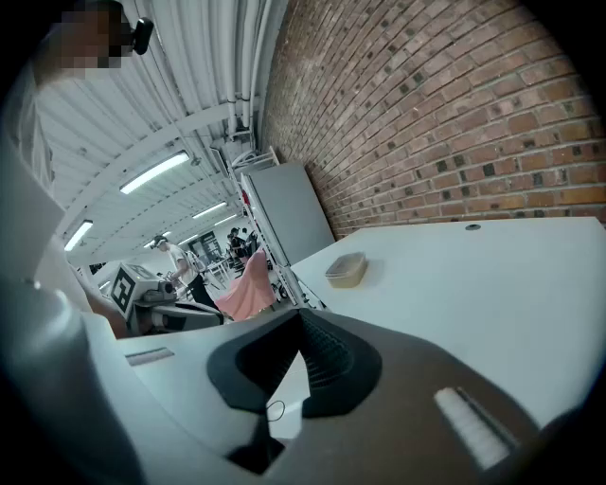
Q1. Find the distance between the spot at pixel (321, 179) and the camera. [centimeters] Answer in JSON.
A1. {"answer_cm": 120.2}

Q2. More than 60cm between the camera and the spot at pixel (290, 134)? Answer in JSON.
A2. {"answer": true}

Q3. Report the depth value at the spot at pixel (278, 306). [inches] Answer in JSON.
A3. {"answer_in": 74.8}

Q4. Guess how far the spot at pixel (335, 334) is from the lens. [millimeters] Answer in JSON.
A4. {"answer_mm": 71}

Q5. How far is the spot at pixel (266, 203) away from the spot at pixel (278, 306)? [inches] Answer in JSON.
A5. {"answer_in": 57.2}

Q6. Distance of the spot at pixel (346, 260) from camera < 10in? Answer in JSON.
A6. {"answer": false}

